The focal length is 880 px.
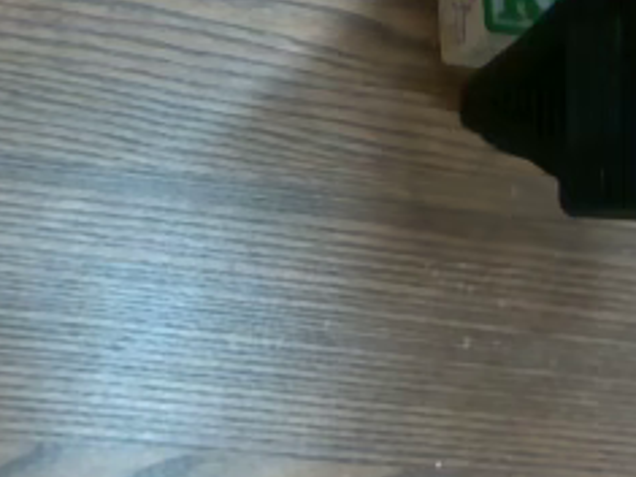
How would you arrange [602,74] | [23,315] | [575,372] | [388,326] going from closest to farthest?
[602,74], [23,315], [388,326], [575,372]

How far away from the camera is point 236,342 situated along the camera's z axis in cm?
28.8

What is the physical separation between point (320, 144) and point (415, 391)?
9.0 centimetres

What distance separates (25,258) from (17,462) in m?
0.063

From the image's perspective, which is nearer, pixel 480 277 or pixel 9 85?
pixel 9 85

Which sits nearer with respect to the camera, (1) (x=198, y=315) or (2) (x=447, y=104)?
(1) (x=198, y=315)

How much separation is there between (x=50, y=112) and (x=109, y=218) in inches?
1.58

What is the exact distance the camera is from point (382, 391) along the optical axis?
0.991ft

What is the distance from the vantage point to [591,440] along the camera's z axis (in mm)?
325

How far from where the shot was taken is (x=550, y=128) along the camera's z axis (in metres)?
0.268

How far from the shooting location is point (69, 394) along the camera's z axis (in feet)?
0.876

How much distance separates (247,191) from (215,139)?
2.1 centimetres

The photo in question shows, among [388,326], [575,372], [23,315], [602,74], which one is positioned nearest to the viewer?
[602,74]

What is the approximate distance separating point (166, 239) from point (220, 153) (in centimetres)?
3.5

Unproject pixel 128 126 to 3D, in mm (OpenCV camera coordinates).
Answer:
(-63, -38, 287)

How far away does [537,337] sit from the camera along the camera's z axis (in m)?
0.324

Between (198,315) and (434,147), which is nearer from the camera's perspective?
(198,315)

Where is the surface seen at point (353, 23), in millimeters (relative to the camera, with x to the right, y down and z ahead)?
(11, -77, 322)

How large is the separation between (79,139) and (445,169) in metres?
0.129

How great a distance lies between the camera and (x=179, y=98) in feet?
0.968

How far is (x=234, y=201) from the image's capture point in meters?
0.295

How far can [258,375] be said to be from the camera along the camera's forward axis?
0.289 metres

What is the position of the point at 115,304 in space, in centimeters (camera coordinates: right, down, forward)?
(-6.5, 2.1, 27.6)
